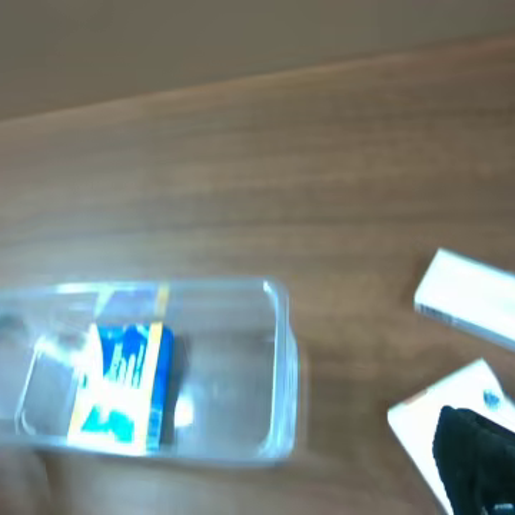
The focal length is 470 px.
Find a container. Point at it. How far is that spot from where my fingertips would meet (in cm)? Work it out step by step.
Where the fingertips would meet: pixel (223, 426), depth: about 9.5 cm
Container: pixel (231, 386), depth: about 42.3 cm
Ahead = object depth - fingertip depth = 42.3 - 9.5 = 32.8 cm
Right of the fingertips: about 0.6 cm
Down from the fingertips: about 8.5 cm
Distance = sqrt(ahead^2 + right^2 + down^2) = sqrt(32.8^2 + 0.6^2 + 8.5^2) = 33.9 cm
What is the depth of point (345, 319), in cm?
41.7
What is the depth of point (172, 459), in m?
0.41
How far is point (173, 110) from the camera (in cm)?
62.4
